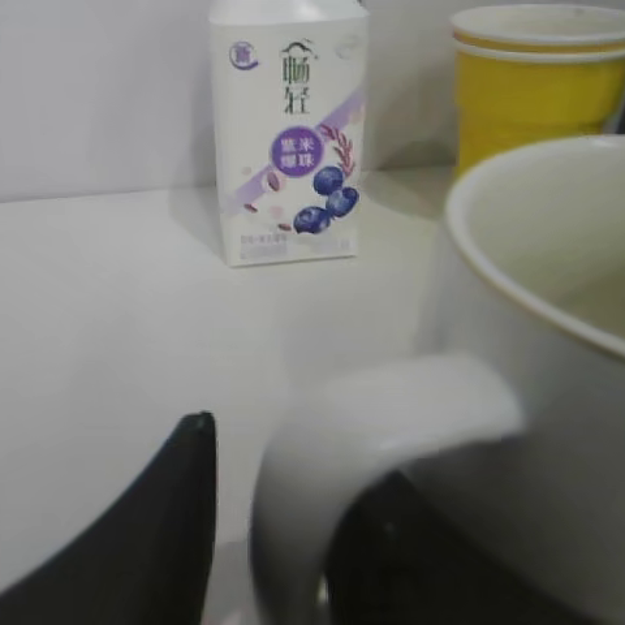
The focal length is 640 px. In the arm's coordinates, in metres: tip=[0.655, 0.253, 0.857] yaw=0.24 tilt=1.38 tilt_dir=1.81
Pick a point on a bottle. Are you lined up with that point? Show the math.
Bottle: pixel (287, 57)
Going straight down, the gripper lands at: (261, 580)
Error right in the picture: about 0.009 m
Error up in the picture: about 0.145 m
Picture right, in the arm's axes = (cos(yaw), sin(yaw)) = (cos(0.24), sin(0.24)) = (0.971, 0.238)
Picture up, in the arm's axes = (-sin(yaw), cos(yaw)) = (-0.238, 0.971)
Move = error right * picture right + error up * picture up = 0.009 * (0.971, 0.238) + 0.145 * (-0.238, 0.971) = (-0.026, 0.143) m
New position = tip + move = (0.655, 0.253) + (-0.026, 0.143) = (0.629, 0.396) m
Length of the move = sqrt((-0.026)^2 + 0.143^2) = 0.145 m
Lined up (within 0.02 m)? 0.145 >= 0.02, so no
